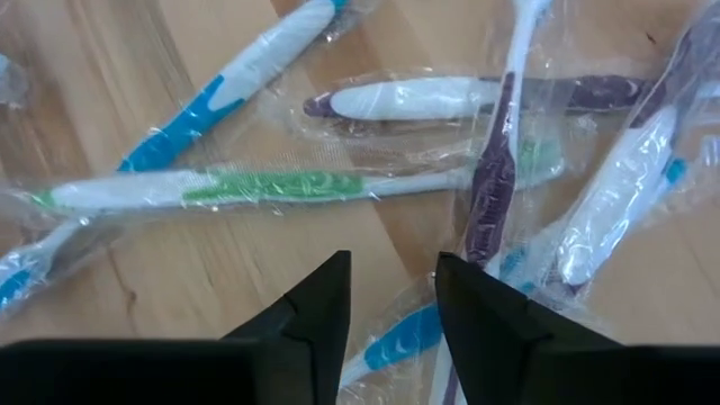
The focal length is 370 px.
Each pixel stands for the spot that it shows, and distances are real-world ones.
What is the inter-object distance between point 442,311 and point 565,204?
0.194ft

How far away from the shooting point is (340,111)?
134mm

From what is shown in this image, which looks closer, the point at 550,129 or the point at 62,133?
the point at 550,129

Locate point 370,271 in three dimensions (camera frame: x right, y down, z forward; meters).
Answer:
(0.004, 0.023, 0.126)

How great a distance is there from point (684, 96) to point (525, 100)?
4.8cm

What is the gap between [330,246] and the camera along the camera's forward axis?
12.9 centimetres

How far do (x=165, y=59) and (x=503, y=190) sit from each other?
0.14 metres

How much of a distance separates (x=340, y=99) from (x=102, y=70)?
0.348 feet

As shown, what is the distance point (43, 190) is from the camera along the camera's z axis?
0.14m

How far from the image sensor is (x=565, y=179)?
4.80 inches

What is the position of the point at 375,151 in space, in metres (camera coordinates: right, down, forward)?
(0.005, -0.019, 0.132)

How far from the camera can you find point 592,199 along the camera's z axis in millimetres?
114

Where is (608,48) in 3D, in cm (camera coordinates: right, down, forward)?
(8.7, -5.4, 12.8)

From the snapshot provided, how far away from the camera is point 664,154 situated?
112 millimetres

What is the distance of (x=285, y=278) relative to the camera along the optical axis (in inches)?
5.10

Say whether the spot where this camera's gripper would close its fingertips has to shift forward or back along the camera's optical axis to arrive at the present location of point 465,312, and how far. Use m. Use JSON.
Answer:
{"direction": "back", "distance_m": 0.026}

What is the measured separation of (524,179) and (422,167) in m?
0.04

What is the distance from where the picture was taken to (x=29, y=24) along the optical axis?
16.3 centimetres

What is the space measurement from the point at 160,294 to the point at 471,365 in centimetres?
11.2

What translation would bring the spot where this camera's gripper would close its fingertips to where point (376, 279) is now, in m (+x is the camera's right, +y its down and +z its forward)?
(-0.005, 0.008, 0.016)

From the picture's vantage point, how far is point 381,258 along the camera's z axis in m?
0.13

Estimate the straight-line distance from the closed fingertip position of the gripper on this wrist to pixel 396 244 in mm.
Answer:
18

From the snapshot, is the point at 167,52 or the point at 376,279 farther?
the point at 167,52

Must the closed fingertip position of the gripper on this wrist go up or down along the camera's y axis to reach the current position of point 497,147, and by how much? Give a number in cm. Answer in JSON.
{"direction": "up", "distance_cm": 3.6}

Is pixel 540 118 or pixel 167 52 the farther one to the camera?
pixel 167 52
